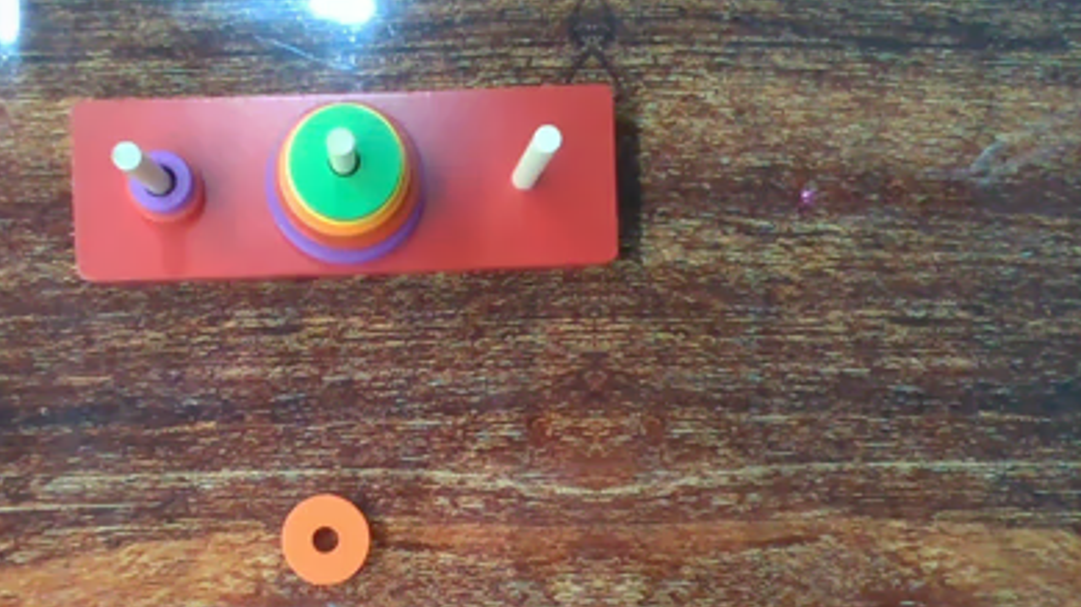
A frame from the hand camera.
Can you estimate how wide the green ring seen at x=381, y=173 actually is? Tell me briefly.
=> Approximately 3.4cm.
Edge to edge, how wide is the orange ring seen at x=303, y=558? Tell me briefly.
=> Something like 2.8cm.
